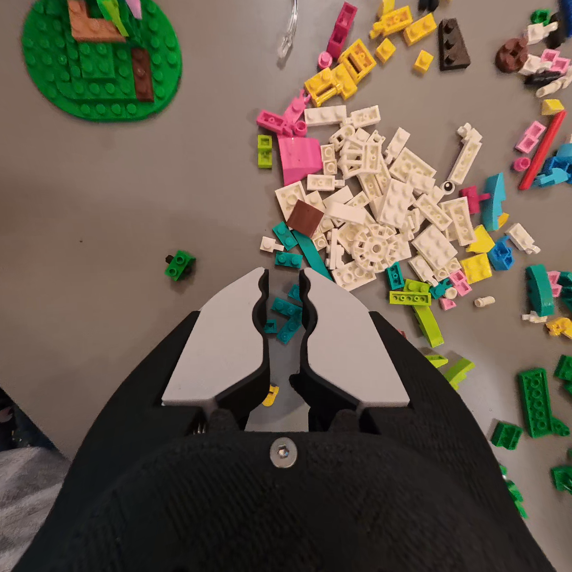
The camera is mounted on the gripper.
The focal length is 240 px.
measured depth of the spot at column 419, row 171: 141 millimetres
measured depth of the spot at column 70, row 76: 127 millimetres
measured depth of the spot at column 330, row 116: 137 millimetres
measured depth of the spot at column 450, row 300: 155 millimetres
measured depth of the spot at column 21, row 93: 131 millimetres
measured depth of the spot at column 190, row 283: 148 millimetres
